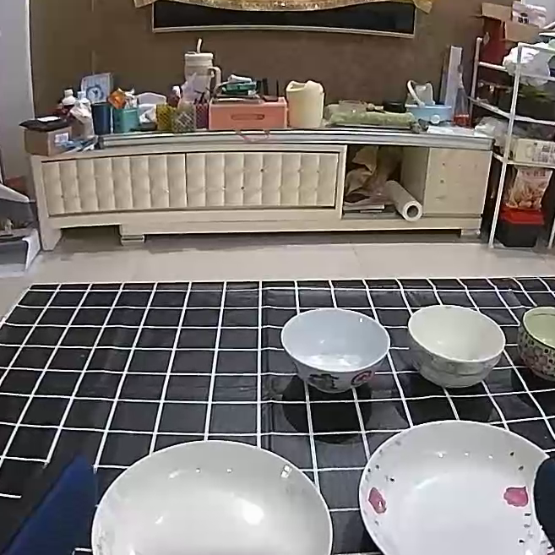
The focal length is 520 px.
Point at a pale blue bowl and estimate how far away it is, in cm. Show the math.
Position in the image: (334, 348)
Edges: (284, 350), (389, 350)
Size in pixels = 389 - 284 = 105 px
Real size ≈ 11.1 cm
Distance = focal length * real size / size in pixels = 520 * 11.1 / 105 = 55.0 cm
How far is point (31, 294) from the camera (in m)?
0.686
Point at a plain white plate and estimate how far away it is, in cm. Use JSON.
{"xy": [212, 535], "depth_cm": 37.2}
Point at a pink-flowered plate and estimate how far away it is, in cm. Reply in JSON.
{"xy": [454, 508], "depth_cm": 40.8}
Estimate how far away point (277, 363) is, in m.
0.587
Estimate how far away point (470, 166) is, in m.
1.916
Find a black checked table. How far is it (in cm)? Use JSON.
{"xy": [153, 359], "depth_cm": 57.9}
